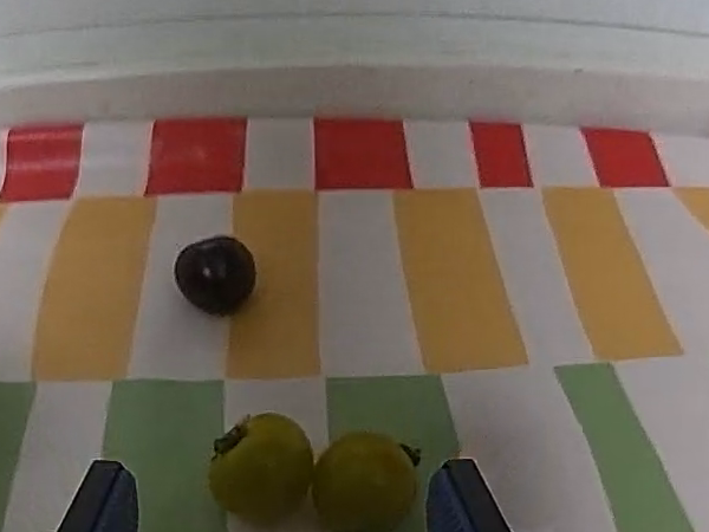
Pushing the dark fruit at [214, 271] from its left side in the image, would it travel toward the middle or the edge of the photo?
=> the middle
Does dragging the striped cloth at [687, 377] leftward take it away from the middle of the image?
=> no
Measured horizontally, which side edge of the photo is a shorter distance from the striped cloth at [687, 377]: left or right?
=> right
